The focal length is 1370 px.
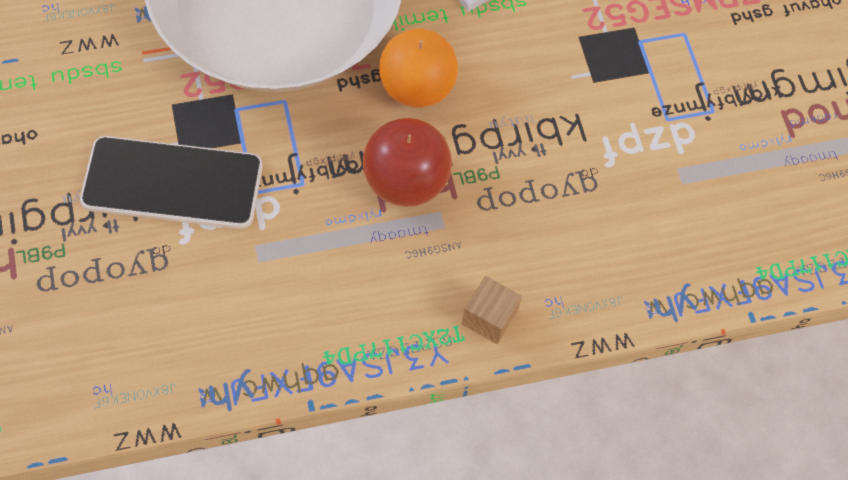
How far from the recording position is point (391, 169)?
1.167 metres

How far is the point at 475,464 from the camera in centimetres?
201.9

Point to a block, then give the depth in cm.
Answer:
(491, 309), 114.6 cm

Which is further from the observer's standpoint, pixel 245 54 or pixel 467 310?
pixel 245 54

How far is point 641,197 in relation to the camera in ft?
4.067

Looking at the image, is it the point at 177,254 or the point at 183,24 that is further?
the point at 183,24

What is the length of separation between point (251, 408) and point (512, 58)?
418mm

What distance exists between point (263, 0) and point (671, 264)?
45.8 cm

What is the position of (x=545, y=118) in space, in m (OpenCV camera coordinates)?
(0.113, -0.113, 1.271)

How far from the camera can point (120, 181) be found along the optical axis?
121.1 centimetres

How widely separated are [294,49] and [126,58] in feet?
0.512

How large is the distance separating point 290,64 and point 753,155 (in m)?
0.437

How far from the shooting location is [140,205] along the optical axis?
3.944 ft

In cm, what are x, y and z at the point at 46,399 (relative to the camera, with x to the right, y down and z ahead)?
(-31.1, 13.1, 113.0)

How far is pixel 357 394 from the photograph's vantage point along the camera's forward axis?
114.5cm

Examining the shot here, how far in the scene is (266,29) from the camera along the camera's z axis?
1.294 metres

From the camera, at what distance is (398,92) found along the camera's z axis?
123.0 cm
